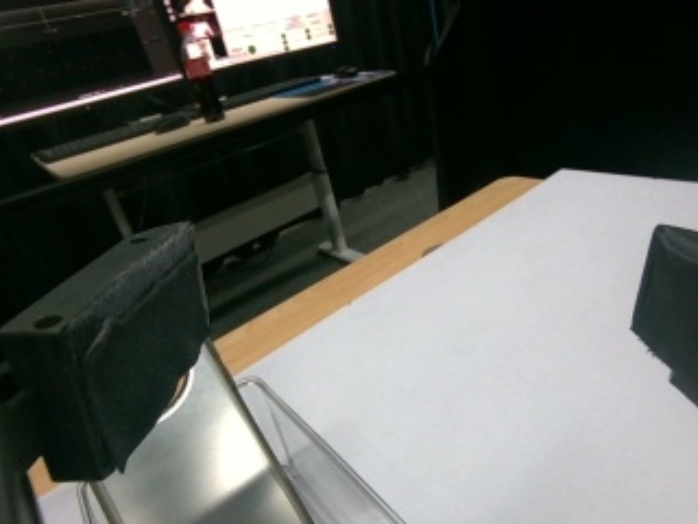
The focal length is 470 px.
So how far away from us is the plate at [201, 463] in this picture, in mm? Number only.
249
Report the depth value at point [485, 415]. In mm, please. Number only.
306
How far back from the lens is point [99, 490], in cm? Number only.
23.0
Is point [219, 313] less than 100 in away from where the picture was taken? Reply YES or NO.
YES.
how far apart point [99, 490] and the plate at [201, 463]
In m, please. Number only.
0.046
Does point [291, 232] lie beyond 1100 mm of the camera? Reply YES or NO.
YES.
